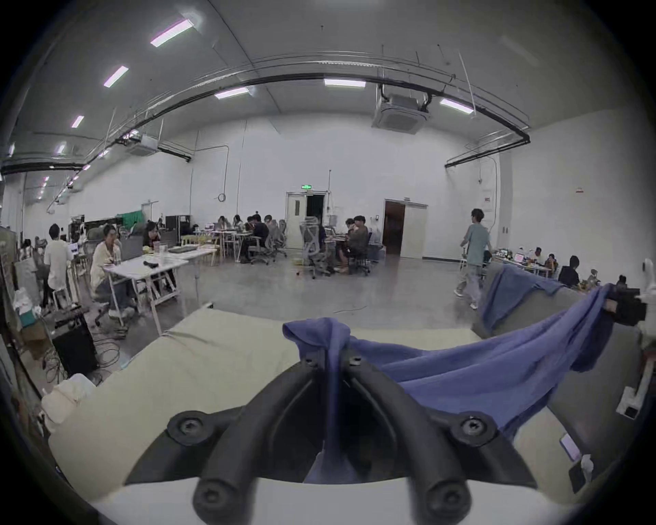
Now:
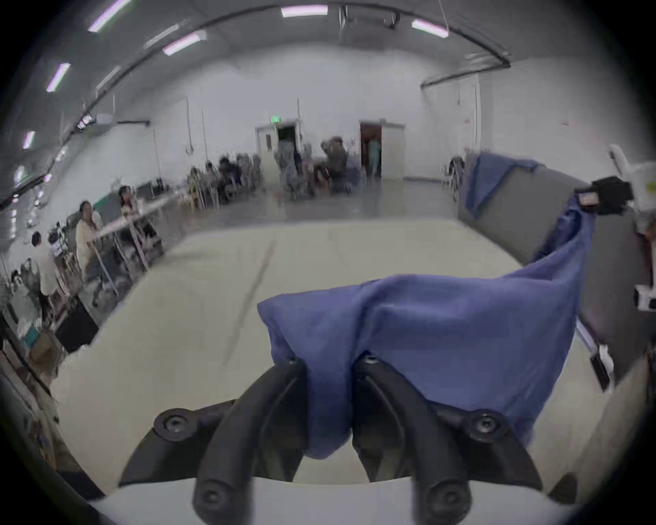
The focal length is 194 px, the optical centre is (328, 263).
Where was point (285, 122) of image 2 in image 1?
[315, 192]
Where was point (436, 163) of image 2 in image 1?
[454, 242]
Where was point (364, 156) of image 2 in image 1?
[386, 232]
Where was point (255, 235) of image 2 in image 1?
[268, 334]
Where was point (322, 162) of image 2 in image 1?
[345, 240]
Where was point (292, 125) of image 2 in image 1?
[322, 195]
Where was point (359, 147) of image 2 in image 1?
[382, 224]
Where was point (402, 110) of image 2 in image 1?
[426, 189]
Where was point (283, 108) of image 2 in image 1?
[314, 179]
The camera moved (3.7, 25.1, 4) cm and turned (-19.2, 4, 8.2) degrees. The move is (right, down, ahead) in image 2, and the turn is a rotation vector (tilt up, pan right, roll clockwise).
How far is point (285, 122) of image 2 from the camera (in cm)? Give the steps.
In image 1: (315, 192)
Lens distortion: too large to triangulate
Depth ≈ 523.9 cm
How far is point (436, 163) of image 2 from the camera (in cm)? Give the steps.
In image 1: (454, 242)
Lens distortion: too large to triangulate
Depth ≈ 621.1 cm
